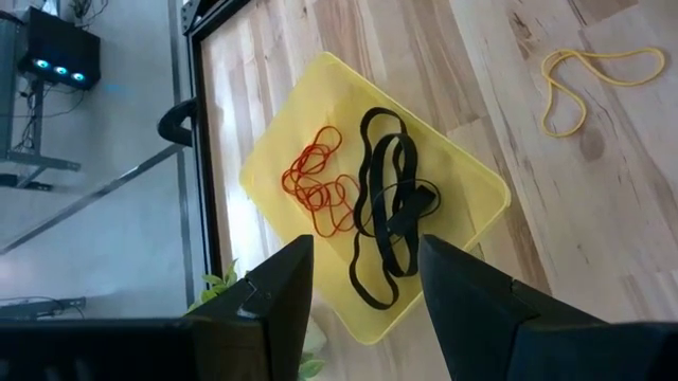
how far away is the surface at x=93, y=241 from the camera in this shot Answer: 2.629 m from the camera.
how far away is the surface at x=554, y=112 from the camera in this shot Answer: 0.300 m from the camera.
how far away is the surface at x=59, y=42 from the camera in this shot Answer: 2.812 m from the camera.
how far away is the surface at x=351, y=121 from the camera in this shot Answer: 0.418 m from the camera.
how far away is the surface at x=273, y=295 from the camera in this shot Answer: 0.066 m from the camera.
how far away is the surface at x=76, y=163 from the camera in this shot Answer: 2.979 m from the camera.
